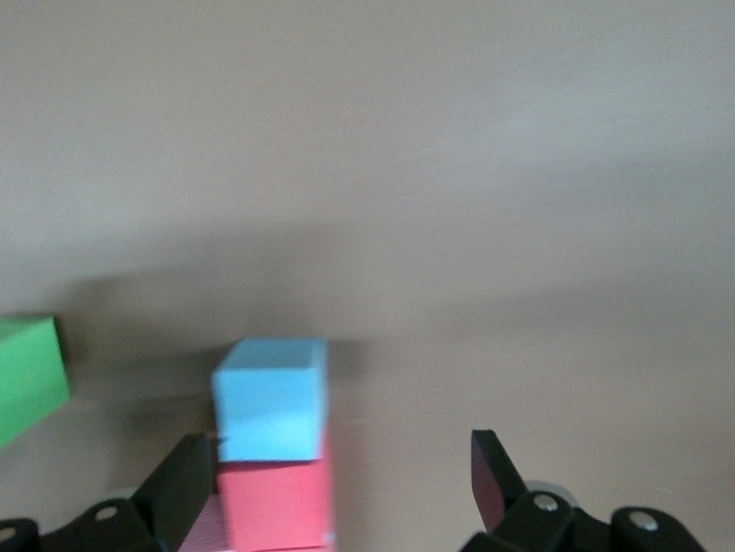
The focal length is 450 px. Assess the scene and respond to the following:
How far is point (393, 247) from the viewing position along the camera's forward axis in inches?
12.36

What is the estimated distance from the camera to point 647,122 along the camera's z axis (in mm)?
300

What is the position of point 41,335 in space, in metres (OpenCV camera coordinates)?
(-0.225, 0.039, 0.301)

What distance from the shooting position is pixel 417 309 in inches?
12.70

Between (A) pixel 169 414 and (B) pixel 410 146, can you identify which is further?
(A) pixel 169 414

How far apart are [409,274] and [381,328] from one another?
0.044 metres

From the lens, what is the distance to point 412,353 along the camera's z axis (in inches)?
12.95

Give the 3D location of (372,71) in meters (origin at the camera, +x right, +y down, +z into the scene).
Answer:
(0.002, -0.136, 0.292)

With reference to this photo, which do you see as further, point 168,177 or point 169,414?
point 169,414

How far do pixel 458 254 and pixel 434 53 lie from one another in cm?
13.5

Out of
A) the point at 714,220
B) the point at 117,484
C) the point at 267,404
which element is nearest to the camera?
the point at 267,404

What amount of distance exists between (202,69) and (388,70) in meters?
0.122

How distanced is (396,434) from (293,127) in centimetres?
23.7

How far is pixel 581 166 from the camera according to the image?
0.305 metres

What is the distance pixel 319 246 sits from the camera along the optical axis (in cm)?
31.3

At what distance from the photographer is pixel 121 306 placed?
318mm

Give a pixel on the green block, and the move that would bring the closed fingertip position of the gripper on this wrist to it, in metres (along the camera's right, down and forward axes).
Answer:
[29, 375], offset (-0.214, 0.005, 0.126)

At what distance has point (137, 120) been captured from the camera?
11.61 inches
